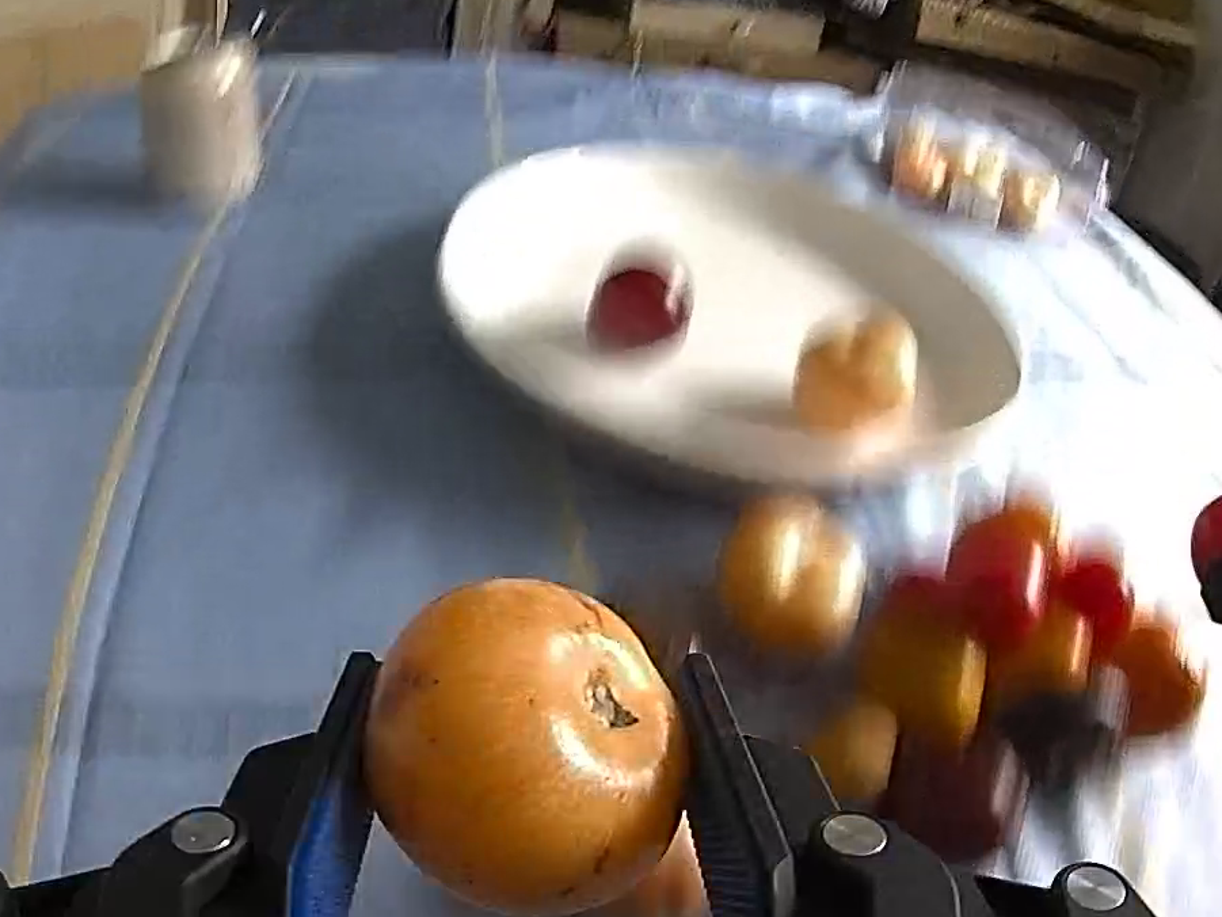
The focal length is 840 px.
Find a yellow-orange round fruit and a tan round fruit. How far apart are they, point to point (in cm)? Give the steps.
Yellow-orange round fruit: at (524, 749), depth ~ 9.5 cm
Tan round fruit: at (795, 566), depth ~ 22.9 cm
Difference across the image ~ 7.6 cm
Depth difference = 22.9 - 9.5 = 13.4 cm
Straight-line distance = sqrt(difference across the image**2 + depth difference**2) = sqrt(7.6**2 + 13.4**2) = 15.4 cm
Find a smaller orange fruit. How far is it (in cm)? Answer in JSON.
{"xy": [1164, 676], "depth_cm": 19.2}
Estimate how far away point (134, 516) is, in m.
0.26
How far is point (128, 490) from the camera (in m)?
0.27
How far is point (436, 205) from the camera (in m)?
0.44
